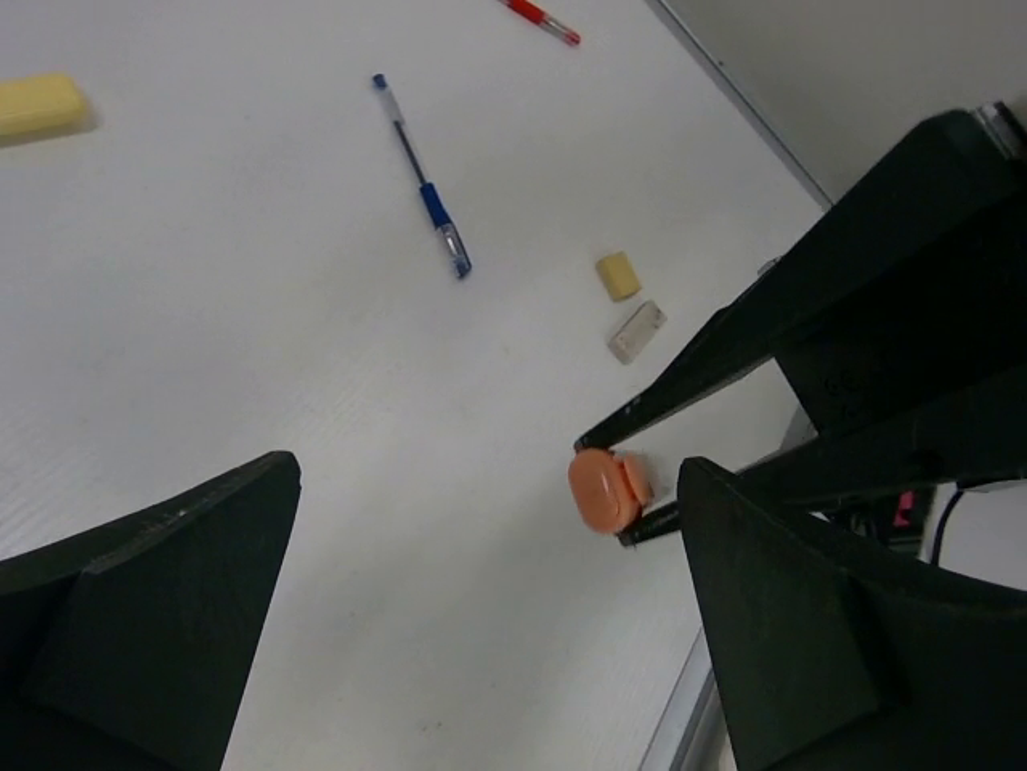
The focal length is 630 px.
### The orange-capped highlighter located at 612,489 width? Answer in centimeters.
roughly 2.1 cm

### What's the depth to the orange-capped highlighter located at 612,489? Answer in centimeters.
roughly 17.1 cm

### Where along the depth axis is the blue pen located at 440,217, counting from the camera? Answer in centimeters.
roughly 40.3 cm

